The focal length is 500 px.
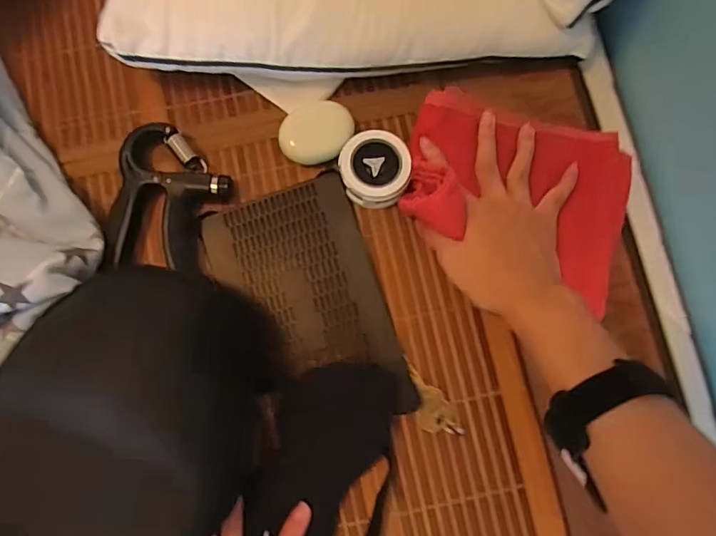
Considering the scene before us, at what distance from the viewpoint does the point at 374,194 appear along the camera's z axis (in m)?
0.414

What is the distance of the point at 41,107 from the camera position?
44.6cm

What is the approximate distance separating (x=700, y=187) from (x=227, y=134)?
449 mm

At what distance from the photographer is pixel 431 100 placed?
16.99 inches

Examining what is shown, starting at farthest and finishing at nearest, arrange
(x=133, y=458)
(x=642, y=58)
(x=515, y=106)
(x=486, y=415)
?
(x=642, y=58) → (x=515, y=106) → (x=486, y=415) → (x=133, y=458)

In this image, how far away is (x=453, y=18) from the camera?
0.414 metres

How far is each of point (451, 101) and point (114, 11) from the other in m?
0.279

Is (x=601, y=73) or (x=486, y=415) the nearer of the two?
(x=486, y=415)

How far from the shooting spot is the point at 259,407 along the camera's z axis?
0.401 meters

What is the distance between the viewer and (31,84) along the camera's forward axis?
45.0cm

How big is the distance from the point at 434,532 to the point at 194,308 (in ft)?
0.834

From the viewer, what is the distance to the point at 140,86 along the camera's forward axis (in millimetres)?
449

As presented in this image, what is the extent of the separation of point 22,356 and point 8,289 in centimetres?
4.6

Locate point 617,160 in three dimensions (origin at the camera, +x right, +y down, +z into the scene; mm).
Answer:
(220, -92, 428)

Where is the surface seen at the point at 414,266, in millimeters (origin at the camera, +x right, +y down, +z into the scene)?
(48, -1, 429)

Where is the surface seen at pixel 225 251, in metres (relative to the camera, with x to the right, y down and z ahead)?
(-0.112, -0.014, 0.426)

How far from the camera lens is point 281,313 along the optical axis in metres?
0.419

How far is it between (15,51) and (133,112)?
0.126 metres

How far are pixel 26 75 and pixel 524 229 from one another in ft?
1.479

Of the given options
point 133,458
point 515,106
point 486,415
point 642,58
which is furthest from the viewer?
point 642,58

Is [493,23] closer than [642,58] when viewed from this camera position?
Yes

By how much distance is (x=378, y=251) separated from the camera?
16.97 inches

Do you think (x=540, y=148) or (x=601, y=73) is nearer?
(x=540, y=148)
